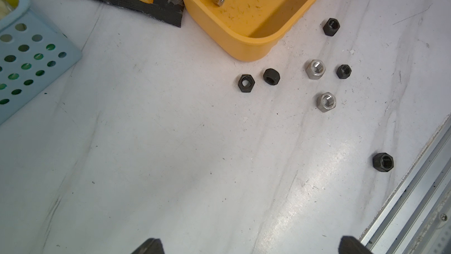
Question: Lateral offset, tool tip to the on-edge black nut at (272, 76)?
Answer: right 4.0 cm

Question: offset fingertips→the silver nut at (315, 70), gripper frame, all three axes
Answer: right 10.8 cm, then up 4.5 cm, then forward 23.1 cm

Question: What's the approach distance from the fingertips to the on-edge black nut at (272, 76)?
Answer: 20.0 cm

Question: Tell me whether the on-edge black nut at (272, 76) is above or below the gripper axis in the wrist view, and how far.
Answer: up 4.2 cm

